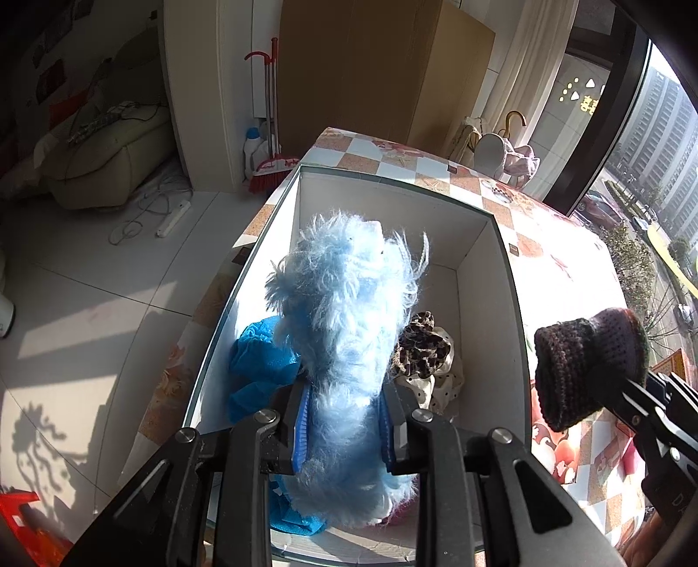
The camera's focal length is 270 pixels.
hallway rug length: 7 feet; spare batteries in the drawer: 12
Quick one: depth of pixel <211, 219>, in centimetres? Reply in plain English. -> Pixel <211, 219> appears at a camera distance of 106.5 cm.
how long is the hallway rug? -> 7 feet
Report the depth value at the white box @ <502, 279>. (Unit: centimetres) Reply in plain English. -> The camera sees the white box @ <502, 279> at a depth of 20.5 cm.
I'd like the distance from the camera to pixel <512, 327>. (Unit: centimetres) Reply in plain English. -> Seen from the camera, pixel <512, 327> lies at a depth of 17.9 cm.
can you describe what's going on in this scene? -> a black gripper is holding a fluffy light blue item over an open box on a table by a window. another gripper on the right has a dark knitted item. behind the table there's a large piece of brown cardboard and a red broom, and sunlight falls across the tiled floor.
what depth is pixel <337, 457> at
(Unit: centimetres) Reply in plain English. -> The distance between the lens and pixel <337, 457> is 8.2 cm.
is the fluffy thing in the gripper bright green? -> no, it's light blue
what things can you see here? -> a fluffy light blue item in a gripper, an open box with fabric items in it, a checked tablecloth, a dark knitted item, a red broom, a big sheet of cardboard and a window.
